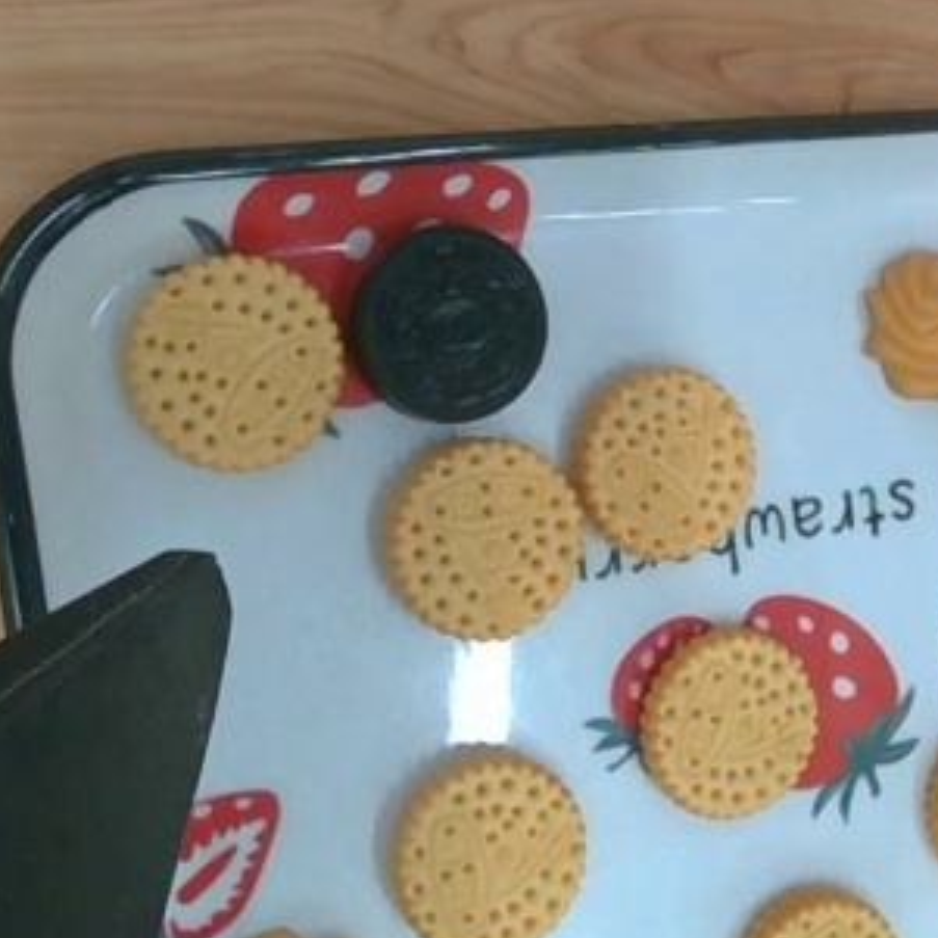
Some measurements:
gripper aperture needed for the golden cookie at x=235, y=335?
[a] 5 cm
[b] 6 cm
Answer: [a]
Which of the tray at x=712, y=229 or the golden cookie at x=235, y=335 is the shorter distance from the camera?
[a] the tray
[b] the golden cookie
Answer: [b]
